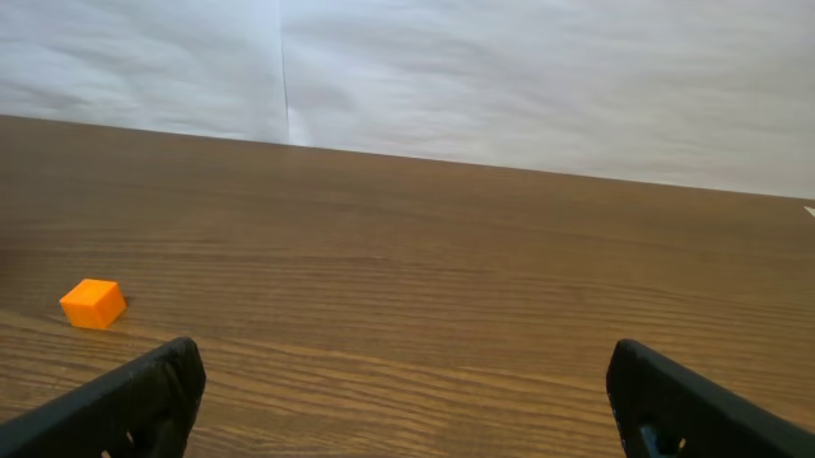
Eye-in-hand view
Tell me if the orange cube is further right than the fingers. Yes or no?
No.
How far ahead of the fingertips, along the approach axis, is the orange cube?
Approximately 16.4 centimetres.
